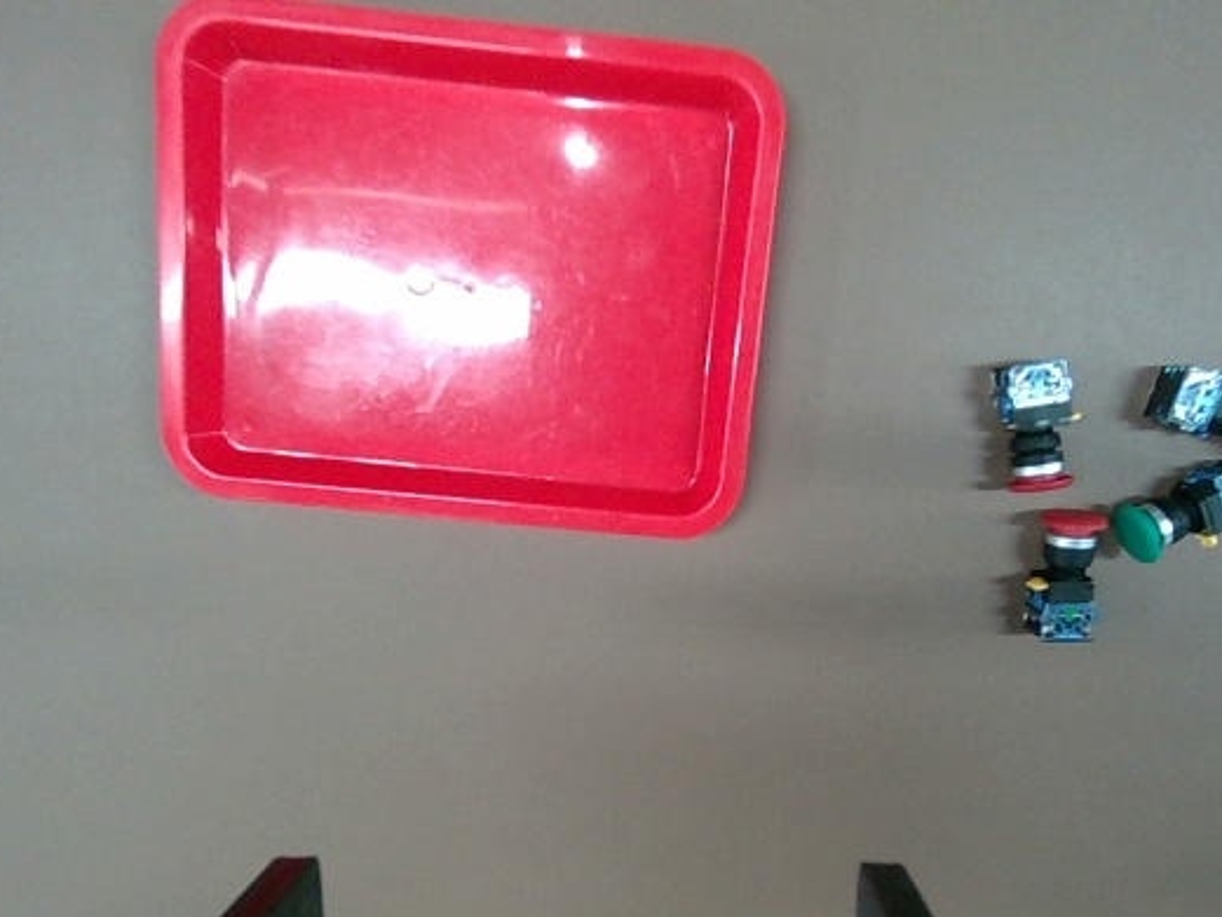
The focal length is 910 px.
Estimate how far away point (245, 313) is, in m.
0.528
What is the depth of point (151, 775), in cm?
59.2
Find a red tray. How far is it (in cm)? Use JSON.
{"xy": [465, 252], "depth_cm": 52.3}
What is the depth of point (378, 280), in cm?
52.5
